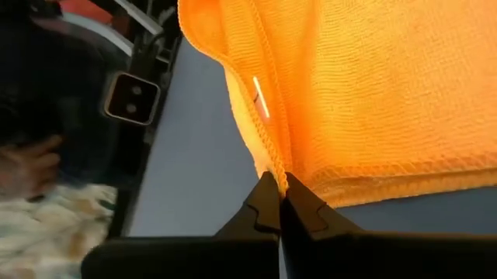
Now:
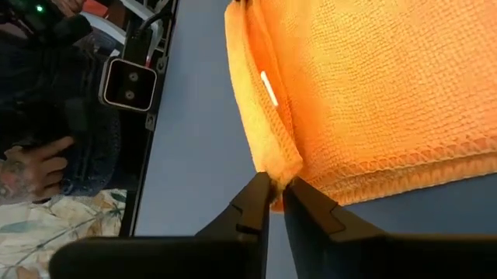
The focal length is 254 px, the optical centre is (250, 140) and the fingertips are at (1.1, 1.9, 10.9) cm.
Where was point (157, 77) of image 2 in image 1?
[160, 93]
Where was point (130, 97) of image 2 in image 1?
[132, 110]
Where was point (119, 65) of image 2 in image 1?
[124, 79]
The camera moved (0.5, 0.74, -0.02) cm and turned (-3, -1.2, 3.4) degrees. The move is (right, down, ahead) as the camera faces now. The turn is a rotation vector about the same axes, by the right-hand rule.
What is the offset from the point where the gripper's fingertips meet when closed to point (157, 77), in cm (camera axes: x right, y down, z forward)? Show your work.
Same point in image 1: (160, 93)
Lens distortion: small
Corrected for the turn = (160, 93) rotated by (3, 1.2, -3.4) degrees = (162, 85)
Shift in y = 85 - 77 = 8 px, too small to triangulate
Depth by eye ≈ 25.6 cm
Right of the camera = (x - centre x) × depth / focal length = (157 - 250) × 25.6 / 254 = -9.4 cm
Down from the camera = (y - centre y) × depth / focal length = (77 - 140) × 25.6 / 254 = -6.3 cm
Offset = (right, down, depth) - fingertips = (-9.4, -6.3, 25.6) - (1.1, 1.9, 10.9) = (-10.5, -8.2, 14.7) cm
Is that point where the fingertips would close? no
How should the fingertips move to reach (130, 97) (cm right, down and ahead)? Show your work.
Same point in image 1: (132, 110)
Lens distortion: small
Corrected for the turn = (132, 110) rotated by (3, 1.2, -3.4) degrees = (136, 104)
Shift in y = 104 - 97 = 7 px, too small to triangulate
Depth by eye ≈ 24.3 cm
Right of the camera = (x - centre x) × depth / focal length = (130 - 250) × 24.3 / 254 = -11.5 cm
Down from the camera = (y - centre y) × depth / focal length = (97 - 140) × 24.3 / 254 = -4.1 cm
Offset = (right, down, depth) - fingertips = (-11.5, -4.1, 24.3) - (1.1, 1.9, 10.9) = (-12.6, -6.0, 13.4) cm
Is that point where the fingertips would close? no
